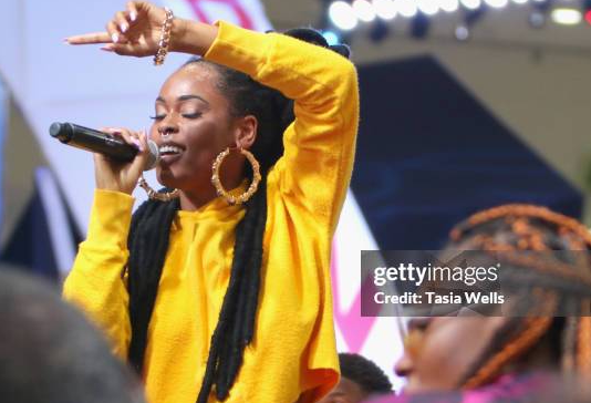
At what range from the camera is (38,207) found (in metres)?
14.1

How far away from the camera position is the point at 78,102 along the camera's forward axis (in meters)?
6.72

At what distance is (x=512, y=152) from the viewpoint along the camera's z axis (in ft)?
51.3

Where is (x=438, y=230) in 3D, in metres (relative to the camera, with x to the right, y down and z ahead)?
(1.06, 0.22, 15.26)

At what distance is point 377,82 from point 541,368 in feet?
42.9

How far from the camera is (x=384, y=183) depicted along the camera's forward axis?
1552 centimetres

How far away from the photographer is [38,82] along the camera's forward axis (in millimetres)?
6855

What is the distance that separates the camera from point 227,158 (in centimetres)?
434

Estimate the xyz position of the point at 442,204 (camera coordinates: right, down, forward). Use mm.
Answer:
(1095, 21, 15378)

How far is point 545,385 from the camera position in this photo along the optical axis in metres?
1.96

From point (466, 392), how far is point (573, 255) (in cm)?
46

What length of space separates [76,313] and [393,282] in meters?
3.55

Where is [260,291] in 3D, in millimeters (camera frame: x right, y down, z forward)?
(-70, 180, 4122)

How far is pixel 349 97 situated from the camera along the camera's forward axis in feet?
13.5

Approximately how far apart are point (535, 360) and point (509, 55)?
1368cm

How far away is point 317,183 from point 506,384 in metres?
1.69

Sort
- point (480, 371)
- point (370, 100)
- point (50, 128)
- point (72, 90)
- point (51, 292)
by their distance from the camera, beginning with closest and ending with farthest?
1. point (51, 292)
2. point (480, 371)
3. point (50, 128)
4. point (72, 90)
5. point (370, 100)

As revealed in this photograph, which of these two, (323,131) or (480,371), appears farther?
(323,131)

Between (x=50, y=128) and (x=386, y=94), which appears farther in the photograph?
(x=386, y=94)

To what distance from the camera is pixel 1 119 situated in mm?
14542

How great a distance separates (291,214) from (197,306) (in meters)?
0.31

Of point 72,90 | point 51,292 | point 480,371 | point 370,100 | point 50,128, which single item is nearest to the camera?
point 51,292

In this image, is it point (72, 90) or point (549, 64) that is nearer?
point (72, 90)
